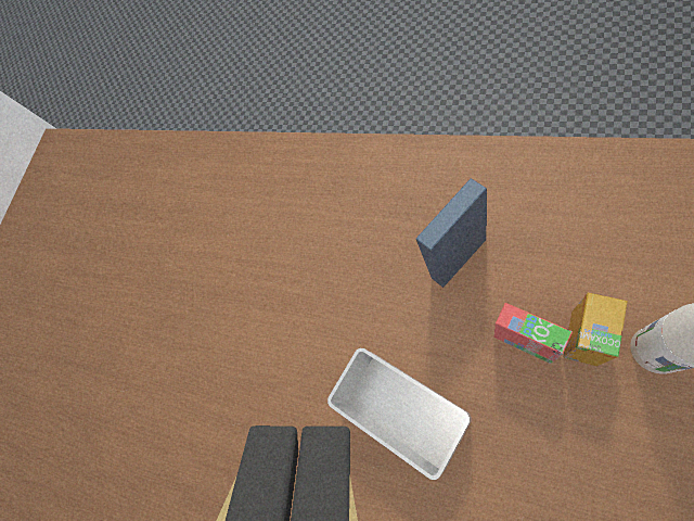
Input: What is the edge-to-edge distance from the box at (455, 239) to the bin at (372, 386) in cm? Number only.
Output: 9.7
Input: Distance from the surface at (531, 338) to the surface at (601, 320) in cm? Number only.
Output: 5.4
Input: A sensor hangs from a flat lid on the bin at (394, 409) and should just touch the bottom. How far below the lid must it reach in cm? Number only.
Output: 5.4
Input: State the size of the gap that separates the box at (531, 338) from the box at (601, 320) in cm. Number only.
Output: 0.5
